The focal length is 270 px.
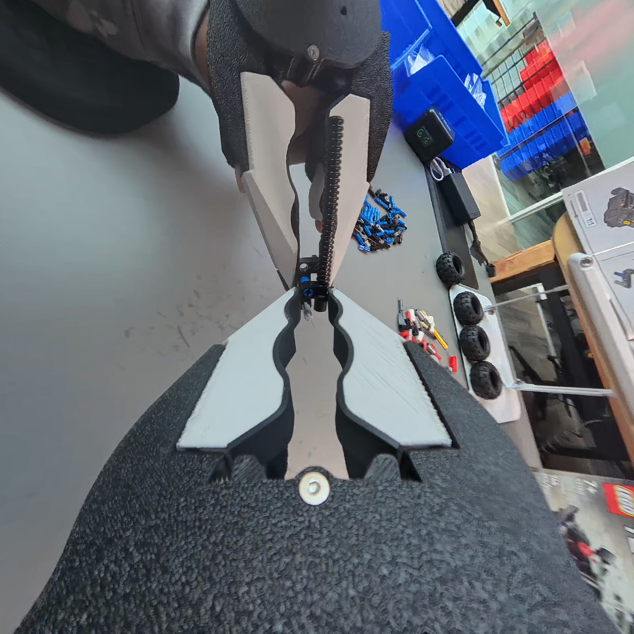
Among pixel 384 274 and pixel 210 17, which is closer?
pixel 210 17

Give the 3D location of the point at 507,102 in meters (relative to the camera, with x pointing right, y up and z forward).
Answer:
(2.815, 3.172, 3.941)

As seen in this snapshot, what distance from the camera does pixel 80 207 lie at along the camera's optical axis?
172 mm

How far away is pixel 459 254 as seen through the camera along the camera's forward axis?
1.691 feet

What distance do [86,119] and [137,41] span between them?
0.202 feet

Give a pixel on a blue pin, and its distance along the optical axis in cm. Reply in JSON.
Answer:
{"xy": [310, 291], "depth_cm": 14.3}

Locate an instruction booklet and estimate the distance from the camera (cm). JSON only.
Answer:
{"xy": [604, 212], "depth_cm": 31.4}

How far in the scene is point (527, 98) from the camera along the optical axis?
372.2cm

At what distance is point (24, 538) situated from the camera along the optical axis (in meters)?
0.125

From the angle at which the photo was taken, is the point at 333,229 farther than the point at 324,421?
No

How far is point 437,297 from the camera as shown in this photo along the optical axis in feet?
1.375

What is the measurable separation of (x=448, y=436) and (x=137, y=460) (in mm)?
73

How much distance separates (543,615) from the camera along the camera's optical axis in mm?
38

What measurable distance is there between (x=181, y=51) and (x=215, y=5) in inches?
3.13

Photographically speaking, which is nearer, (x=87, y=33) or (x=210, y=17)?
(x=210, y=17)

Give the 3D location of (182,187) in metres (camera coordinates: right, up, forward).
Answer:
(-0.110, 0.106, 0.218)

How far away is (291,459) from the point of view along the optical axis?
8.27 inches

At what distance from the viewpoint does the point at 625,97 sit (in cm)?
281.1

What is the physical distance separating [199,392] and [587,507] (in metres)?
0.459

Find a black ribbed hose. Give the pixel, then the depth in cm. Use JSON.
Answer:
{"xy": [331, 192], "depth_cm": 12.7}
